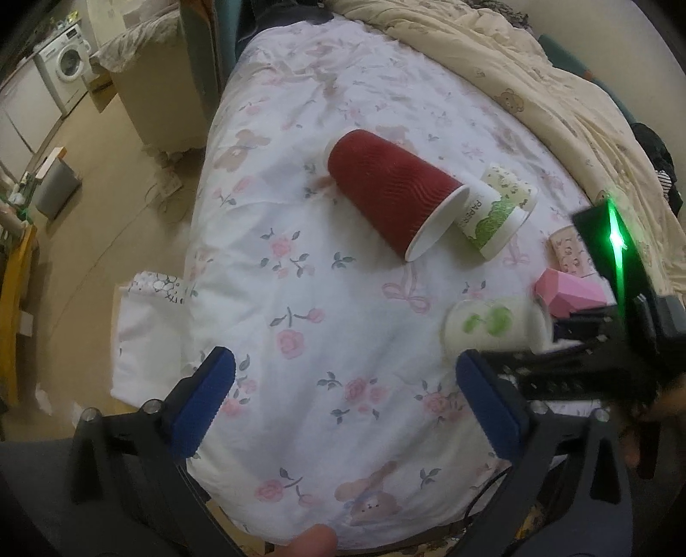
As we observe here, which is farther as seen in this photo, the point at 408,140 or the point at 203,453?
the point at 408,140

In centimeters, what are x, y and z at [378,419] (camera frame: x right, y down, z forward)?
(2.7, 11.0, 18.5)

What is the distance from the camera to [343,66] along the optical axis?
35.2 centimetres

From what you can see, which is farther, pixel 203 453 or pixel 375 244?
pixel 375 244

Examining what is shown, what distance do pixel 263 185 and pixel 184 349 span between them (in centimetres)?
16.1

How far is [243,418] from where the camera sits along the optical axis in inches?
5.91

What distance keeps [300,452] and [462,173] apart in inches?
11.50

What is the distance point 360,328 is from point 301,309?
0.050m

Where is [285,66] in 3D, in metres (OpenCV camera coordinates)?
(-0.096, -0.353, 0.329)

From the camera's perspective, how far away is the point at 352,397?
188 mm

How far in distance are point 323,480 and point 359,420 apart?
0.056 m

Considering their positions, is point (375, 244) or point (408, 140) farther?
point (408, 140)

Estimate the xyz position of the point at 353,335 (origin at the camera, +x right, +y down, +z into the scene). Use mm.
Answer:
(9, 46, 208)

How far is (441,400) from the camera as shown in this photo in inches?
7.92

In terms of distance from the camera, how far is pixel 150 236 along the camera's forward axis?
688 mm

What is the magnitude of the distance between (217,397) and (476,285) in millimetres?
257

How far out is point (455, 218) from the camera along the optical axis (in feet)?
0.807

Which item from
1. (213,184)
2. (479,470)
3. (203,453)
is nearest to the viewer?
(203,453)

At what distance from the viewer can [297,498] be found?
0.141 m

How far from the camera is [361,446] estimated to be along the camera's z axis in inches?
6.78

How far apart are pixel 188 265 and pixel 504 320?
0.272 m

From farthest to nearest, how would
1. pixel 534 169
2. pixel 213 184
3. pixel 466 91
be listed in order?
pixel 466 91
pixel 534 169
pixel 213 184

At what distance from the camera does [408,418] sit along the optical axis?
0.621ft
